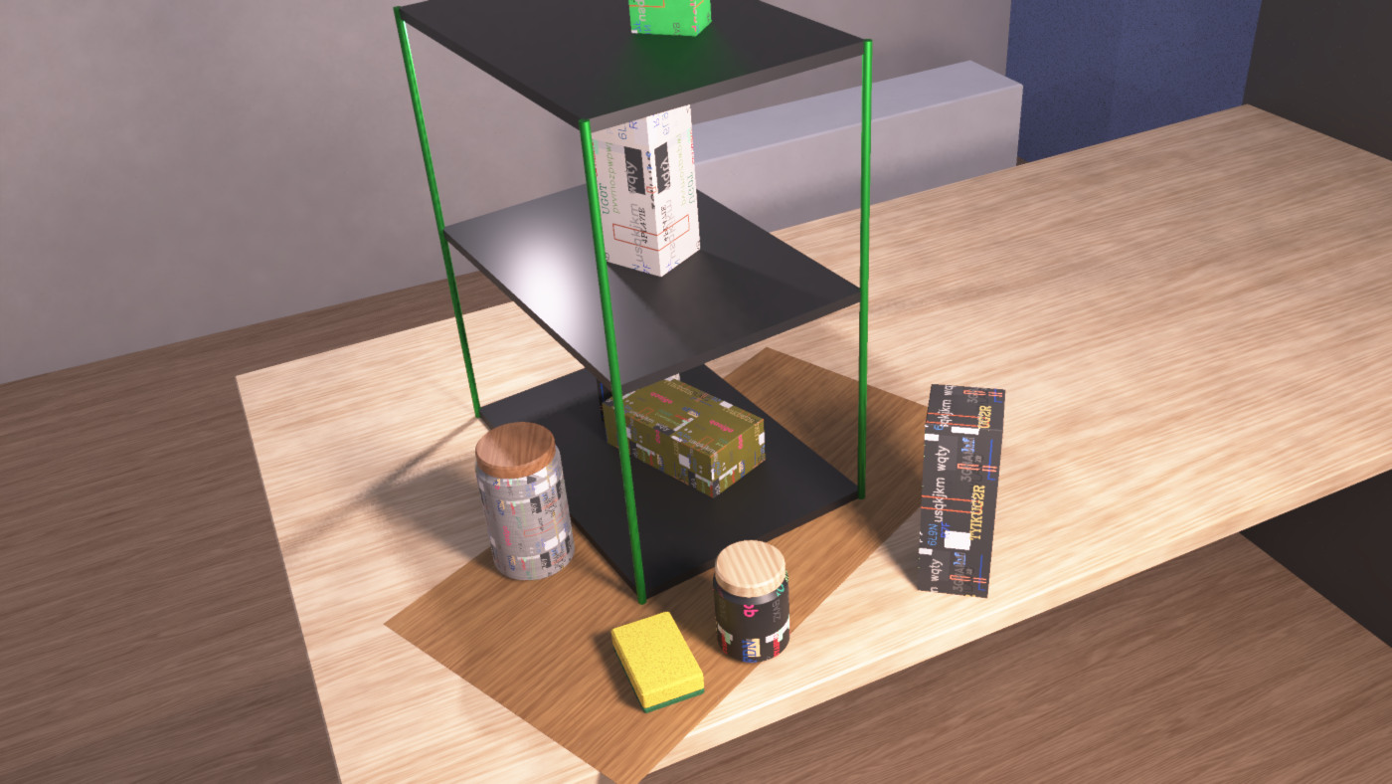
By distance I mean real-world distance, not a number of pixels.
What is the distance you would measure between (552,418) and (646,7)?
548mm

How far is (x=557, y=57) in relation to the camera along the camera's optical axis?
3.475ft

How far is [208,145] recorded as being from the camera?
3192 mm

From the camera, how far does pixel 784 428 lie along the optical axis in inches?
55.72

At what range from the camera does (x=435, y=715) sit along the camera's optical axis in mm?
1102

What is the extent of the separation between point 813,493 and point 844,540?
0.234ft

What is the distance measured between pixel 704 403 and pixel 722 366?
196mm

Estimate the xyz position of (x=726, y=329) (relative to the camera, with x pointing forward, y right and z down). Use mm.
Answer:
(1134, 28, -58)

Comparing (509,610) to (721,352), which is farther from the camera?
(509,610)

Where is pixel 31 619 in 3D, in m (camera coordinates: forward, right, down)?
(2.508, -1.367, 0.467)

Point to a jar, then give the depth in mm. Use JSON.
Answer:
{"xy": [524, 500], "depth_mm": 1179}

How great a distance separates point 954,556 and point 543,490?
0.399m

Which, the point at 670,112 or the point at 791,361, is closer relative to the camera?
the point at 670,112

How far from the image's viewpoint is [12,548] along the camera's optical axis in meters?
2.705

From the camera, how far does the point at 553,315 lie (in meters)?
1.176

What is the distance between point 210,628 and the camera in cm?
245.1

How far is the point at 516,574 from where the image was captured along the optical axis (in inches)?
48.55

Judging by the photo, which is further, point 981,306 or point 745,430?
point 981,306
